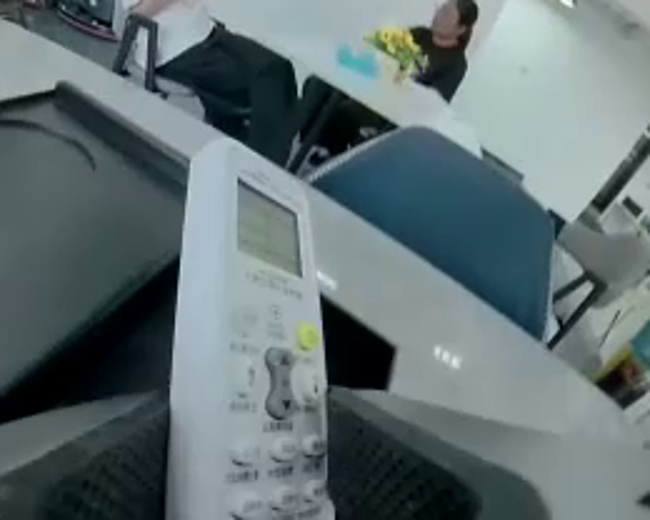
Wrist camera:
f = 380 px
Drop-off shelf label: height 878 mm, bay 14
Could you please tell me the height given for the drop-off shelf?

878 mm

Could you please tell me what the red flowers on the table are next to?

The flowers are actually yellow; they're next to something light blue.

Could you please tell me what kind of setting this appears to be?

An indoor room, likely an office.

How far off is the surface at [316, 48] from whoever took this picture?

105.8 centimeters, roughly.

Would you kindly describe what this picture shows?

A white remote control with a small screen stands upright close to the camera, with tables, chairs, yellow flowers and two people in a bright room behind it.

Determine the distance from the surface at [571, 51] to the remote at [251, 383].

That's roughly 512.1 centimeters.

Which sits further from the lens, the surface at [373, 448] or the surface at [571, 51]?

The surface at [571, 51] lies farther out.

